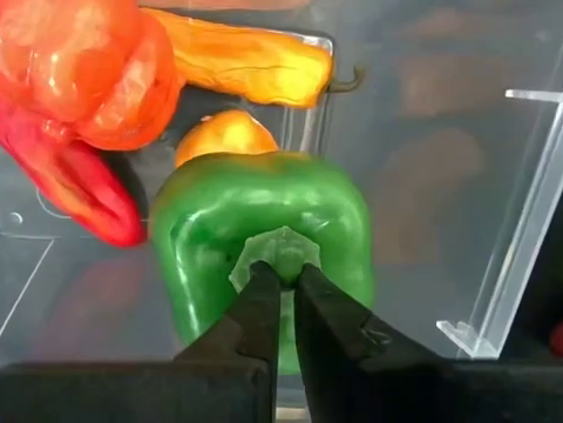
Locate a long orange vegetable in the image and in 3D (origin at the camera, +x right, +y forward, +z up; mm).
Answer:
[249, 64], at (-17, 199, 77)

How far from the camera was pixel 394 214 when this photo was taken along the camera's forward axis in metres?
0.282

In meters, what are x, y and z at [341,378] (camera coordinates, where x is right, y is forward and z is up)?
(0.010, 0.062, -0.027)

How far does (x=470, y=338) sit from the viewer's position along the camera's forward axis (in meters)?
0.341

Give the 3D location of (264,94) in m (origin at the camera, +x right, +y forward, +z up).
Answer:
(-0.010, 0.206, 0.063)

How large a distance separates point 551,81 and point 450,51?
0.264 ft

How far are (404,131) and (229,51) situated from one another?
0.130 m

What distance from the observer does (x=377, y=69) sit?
24.4 centimetres

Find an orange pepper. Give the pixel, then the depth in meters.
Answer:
(67, 64), 0.135 meters

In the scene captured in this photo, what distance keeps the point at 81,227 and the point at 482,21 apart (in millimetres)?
287

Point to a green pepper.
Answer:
[260,236]

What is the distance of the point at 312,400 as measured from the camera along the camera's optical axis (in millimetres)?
80

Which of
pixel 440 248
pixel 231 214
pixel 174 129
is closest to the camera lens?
pixel 231 214

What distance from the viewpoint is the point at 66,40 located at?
0.436 ft

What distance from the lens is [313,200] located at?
118mm

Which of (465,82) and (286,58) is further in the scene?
(465,82)

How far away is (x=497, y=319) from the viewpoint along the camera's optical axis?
0.339 metres

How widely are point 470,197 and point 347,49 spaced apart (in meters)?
0.144

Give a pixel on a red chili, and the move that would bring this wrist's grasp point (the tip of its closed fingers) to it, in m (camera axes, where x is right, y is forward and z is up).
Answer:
[51, 166], offset (-0.121, 0.078, 0.044)

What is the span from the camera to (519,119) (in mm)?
277

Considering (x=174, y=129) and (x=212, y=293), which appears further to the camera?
(x=174, y=129)
